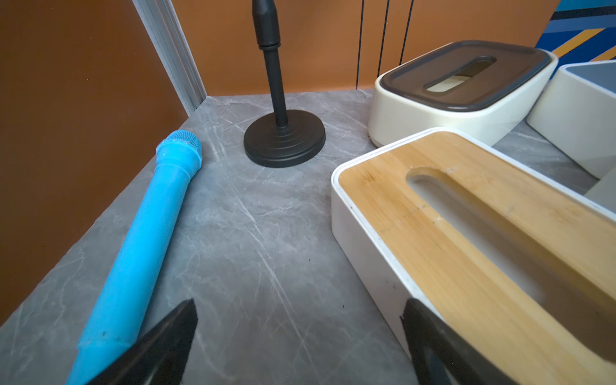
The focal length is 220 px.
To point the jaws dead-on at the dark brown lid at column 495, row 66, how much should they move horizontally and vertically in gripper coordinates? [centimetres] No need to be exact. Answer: right by 23, up by 9
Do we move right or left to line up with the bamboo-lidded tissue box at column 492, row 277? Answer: right
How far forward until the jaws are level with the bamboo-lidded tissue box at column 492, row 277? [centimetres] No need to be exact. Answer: 2
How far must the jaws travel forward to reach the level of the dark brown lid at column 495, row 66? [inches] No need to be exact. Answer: 9
